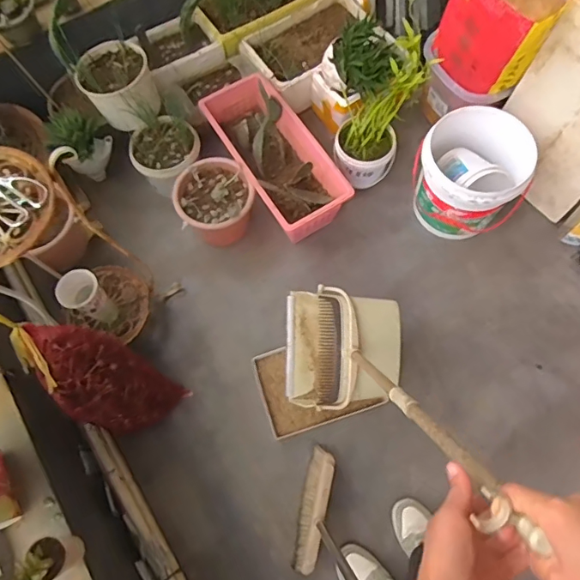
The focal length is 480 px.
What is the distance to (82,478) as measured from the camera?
3.312ft

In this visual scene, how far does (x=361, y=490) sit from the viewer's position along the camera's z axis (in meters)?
1.117

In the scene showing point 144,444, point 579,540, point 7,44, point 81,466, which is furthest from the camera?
point 7,44

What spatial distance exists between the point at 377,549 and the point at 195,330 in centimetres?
67.0

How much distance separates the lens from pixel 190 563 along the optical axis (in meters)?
1.067

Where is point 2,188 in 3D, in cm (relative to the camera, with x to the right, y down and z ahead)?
(-47.3, -16.7, 79.0)

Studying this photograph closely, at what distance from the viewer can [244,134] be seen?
4.462 feet

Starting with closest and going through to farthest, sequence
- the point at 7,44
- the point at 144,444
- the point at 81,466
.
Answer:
the point at 81,466
the point at 144,444
the point at 7,44

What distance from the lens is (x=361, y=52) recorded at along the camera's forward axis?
122.1 cm

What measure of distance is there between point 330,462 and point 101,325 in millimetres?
660

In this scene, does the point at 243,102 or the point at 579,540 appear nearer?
the point at 579,540

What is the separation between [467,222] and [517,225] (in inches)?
9.75

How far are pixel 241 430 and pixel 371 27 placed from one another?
44.70 inches

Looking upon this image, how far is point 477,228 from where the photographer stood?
1.260 m

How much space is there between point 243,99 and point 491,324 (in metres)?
0.939

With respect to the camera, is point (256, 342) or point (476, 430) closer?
point (476, 430)

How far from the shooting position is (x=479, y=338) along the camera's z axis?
1.244 metres

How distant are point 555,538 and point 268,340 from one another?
0.949m

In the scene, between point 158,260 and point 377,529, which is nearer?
point 377,529

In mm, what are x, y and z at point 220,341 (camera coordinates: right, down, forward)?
(-181, 132, 1242)

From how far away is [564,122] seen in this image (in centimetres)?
117.6

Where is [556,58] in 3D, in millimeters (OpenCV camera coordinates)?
(616, -535, 1111)

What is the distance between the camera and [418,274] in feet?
4.178
